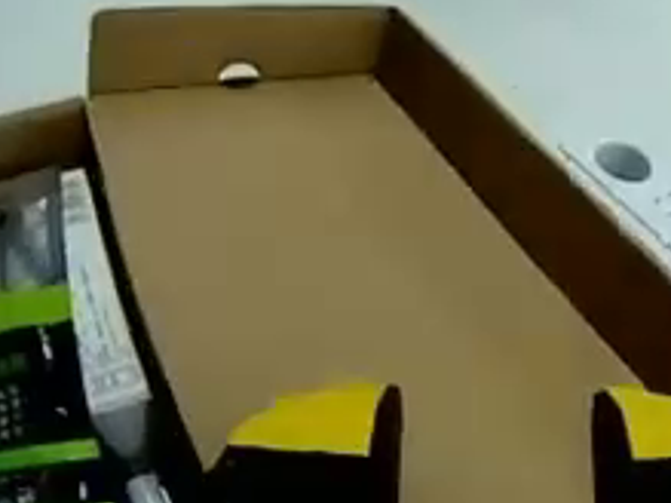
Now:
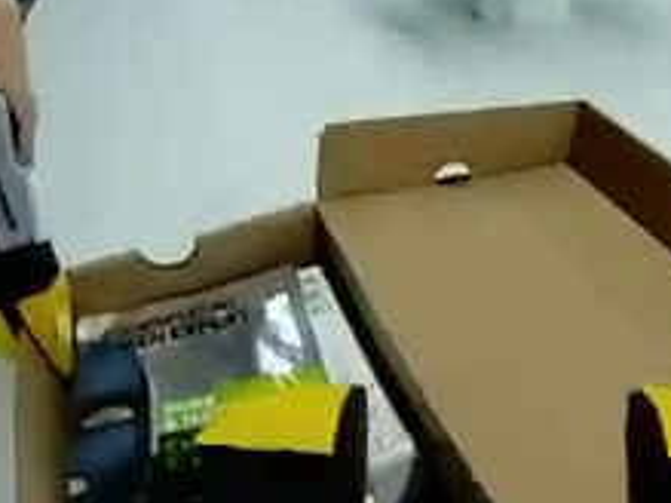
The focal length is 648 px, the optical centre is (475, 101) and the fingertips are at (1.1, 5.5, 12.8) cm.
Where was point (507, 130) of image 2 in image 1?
[305, 32]
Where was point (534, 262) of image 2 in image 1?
[307, 184]
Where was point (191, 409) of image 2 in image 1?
out of view
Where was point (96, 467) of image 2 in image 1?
out of view
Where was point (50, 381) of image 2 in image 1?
out of view
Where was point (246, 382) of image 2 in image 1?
out of view
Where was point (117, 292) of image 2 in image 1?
out of view
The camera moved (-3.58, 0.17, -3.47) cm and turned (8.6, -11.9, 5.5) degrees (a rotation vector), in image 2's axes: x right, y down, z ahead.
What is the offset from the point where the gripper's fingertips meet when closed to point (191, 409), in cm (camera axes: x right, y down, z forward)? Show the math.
Same point in image 1: out of view, so can't triangulate
Estimated depth ≈ 21.6 cm
Right of the camera ≈ -11.2 cm
Down from the camera ≈ 12.2 cm
From the fingertips = (right, down, depth) - fingertips = (-11.2, 12.2, 21.6) - (1.1, 5.5, 12.8) = (-12.3, 6.7, 8.8) cm
Is that point where the fingertips would close? no
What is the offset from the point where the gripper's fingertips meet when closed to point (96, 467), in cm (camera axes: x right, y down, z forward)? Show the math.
Same point in image 1: out of view, so can't triangulate
Estimated depth ≈ 18.6 cm
Right of the camera ≈ -14.5 cm
Down from the camera ≈ 14.0 cm
From the fingertips = (right, down, depth) - fingertips = (-14.5, 14.0, 18.6) - (1.1, 5.5, 12.8) = (-15.6, 8.5, 5.8) cm
Is that point where the fingertips would close? no
